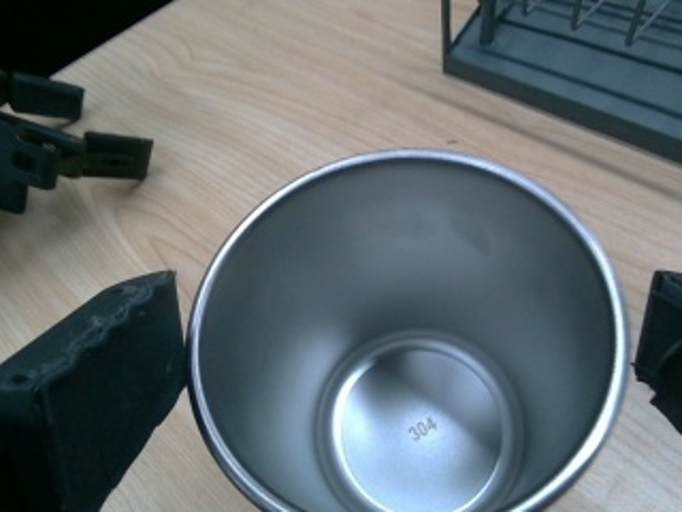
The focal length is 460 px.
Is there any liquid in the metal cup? No, the cup is empty.
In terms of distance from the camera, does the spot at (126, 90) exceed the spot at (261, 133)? yes
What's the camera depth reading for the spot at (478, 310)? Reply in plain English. It's roughly 0.115 metres from the lens.
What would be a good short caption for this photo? Steel cup between gripper fingers
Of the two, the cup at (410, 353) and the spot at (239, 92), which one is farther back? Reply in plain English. The more distant is the spot at (239, 92).
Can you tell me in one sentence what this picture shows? An empty stainless steel cup is seen from above between dark gripper fingers on a light wood surface, with a dark rack at the top right and black mechanical parts at the left.
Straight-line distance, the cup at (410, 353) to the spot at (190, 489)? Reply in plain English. Just about 0.108 metres.
